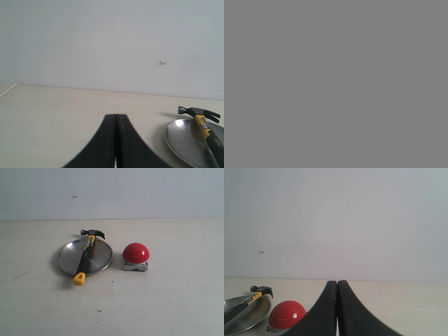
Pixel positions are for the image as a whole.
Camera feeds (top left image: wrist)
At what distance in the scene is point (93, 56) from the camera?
0.662 m

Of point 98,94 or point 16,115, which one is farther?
point 98,94

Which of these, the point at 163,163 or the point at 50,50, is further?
the point at 50,50

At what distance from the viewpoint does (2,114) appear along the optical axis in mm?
538

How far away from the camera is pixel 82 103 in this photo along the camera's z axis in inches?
24.57

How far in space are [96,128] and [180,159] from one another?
208mm

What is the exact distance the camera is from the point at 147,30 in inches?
24.01

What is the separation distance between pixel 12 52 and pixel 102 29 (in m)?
0.323

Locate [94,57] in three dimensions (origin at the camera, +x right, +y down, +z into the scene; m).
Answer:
(-0.060, -0.091, 0.662)

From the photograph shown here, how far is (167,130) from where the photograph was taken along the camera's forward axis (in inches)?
19.31

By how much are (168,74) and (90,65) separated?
0.907ft

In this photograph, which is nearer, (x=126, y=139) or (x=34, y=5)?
(x=126, y=139)

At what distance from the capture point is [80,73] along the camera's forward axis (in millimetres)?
693

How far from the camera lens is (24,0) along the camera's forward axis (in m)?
0.593

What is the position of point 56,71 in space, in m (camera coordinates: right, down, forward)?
(-0.198, -0.043, 0.697)

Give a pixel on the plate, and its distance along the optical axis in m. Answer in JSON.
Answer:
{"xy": [182, 142], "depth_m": 0.468}

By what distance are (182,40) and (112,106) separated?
30.8cm

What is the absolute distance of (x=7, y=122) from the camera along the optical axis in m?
0.506
